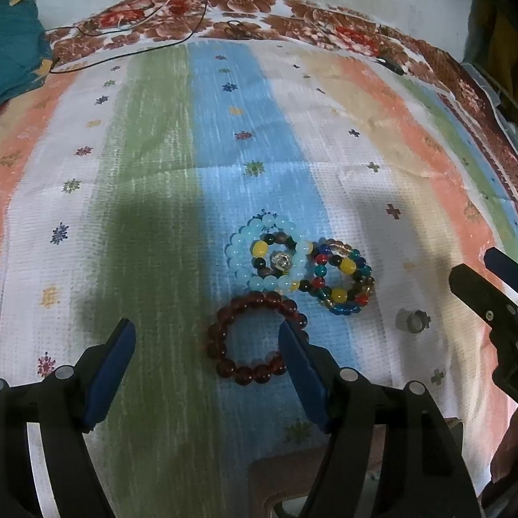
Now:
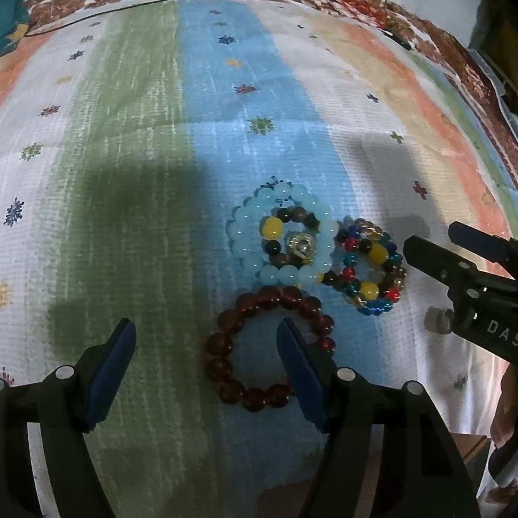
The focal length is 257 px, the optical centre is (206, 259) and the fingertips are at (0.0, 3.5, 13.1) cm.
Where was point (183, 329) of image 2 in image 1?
[191, 320]
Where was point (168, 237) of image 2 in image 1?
[182, 256]
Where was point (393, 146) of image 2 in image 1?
[370, 175]
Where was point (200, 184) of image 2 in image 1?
[206, 217]
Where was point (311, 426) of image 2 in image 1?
[297, 408]
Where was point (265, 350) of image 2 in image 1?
[253, 338]
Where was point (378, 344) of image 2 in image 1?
[350, 339]
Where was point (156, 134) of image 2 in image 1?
[172, 177]
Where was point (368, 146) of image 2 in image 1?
[345, 178]
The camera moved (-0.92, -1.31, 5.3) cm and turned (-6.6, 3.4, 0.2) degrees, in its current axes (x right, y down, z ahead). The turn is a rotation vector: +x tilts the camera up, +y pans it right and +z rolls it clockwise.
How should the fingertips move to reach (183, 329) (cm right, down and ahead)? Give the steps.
Same point in image 1: (191, 320)
Lens distortion: small
Corrected for the turn = (191, 320) rotated by (6.6, -3.4, -0.2) degrees = (176, 290)
Disparity in y = 290 - 329 = -39 px
Pixels from centre = 290 - 259 = 31 px
Depth = (focal length * move down - pixels from centre * move ahead) / disparity = (257 * (-1.31) - 31 * 5.3) / (-39) = (-336.67 - 164.3) / (-39) = -500.97 / (-39) = 12.8 cm
Right of the camera = (x - centre x) * depth / focal length = (183 - 206) * 12.8 / 257 = -1.1 cm
Down from the camera = (y - centre y) * depth / focal length = (329 - 259) * 12.8 / 257 = 3.5 cm
Offset = (right, down, depth) - fingertips = (-1.1, 3.5, 12.8) - (0.0, 3.5, 13.1) = (-1.1, 0.0, -0.3) cm
Between the fingers? yes
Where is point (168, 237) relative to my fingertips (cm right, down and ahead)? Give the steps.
Same point in image 1: (182, 256)
Lens distortion: too large to triangulate
Estimated depth ~ 14.7 cm
Right of the camera = (x - centre x) * depth / focal length = (168 - 206) * 14.7 / 257 = -2.2 cm
Down from the camera = (y - centre y) * depth / focal length = (237 - 259) * 14.7 / 257 = -1.3 cm
Offset = (right, down, depth) - fingertips = (-2.2, -1.3, 14.7) - (0.0, 3.5, 13.1) = (-2.2, -4.8, 1.6) cm
Between the fingers? no
